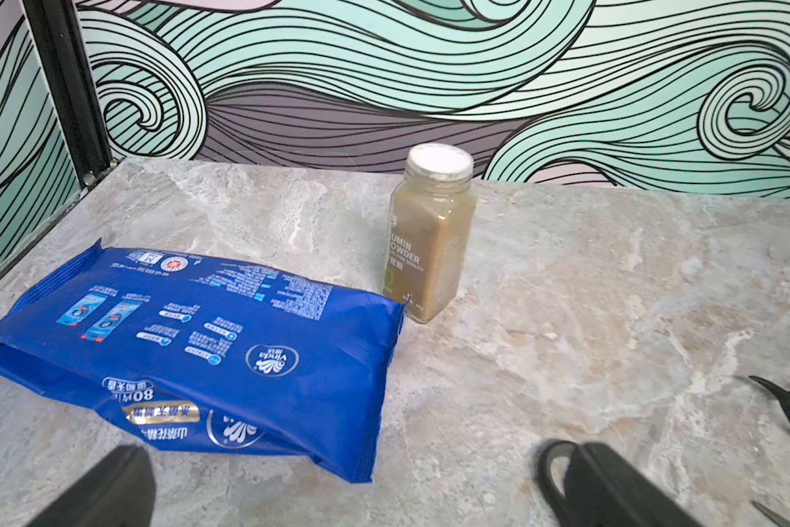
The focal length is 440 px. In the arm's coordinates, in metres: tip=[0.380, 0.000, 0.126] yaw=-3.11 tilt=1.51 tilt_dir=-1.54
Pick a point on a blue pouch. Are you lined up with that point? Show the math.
Blue pouch: at (222, 354)
Going straight down, the gripper lands: below the image
Gap right in the image ≈ -0.070 m
Gap up in the image ≈ 0.107 m
Image right, in the arm's axes = (cos(yaw), sin(yaw)) = (cos(-3.11), sin(-3.11)) = (-1.000, -0.032)
Image up, in the arm's axes = (-sin(yaw), cos(yaw)) = (0.032, -1.000)
Move = gap right · image right + gap up · image up = -0.070 · (-1.000, -0.032) + 0.107 · (0.032, -1.000) = (0.073, -0.105) m
Target = tip + move = (0.380, 0.000) + (0.073, -0.105) = (0.453, -0.105) m
Distance to move = √(0.073² + (-0.105)²) = 0.128 m
Lined up (within 0.02 m)? 0.128 ≥ 0.02, so no
